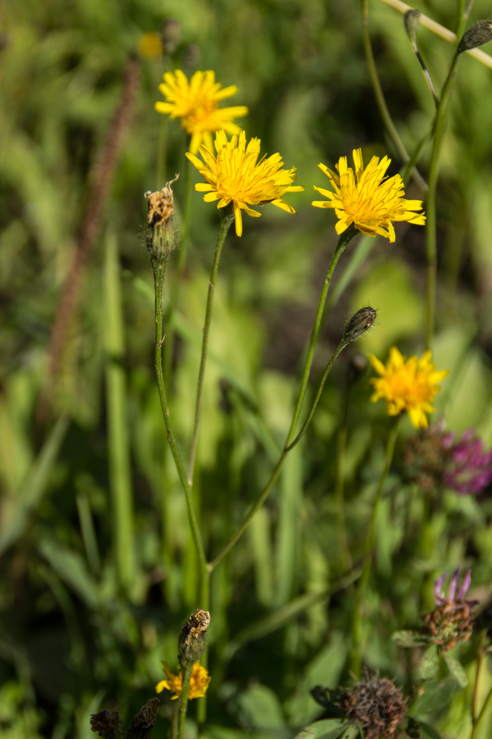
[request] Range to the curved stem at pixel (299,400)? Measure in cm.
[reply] 18.2 cm
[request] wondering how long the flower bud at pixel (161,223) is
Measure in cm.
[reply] 1.6 cm
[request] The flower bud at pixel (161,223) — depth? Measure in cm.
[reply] 17.4 cm
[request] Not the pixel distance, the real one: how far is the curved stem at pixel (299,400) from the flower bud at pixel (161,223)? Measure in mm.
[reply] 46 mm
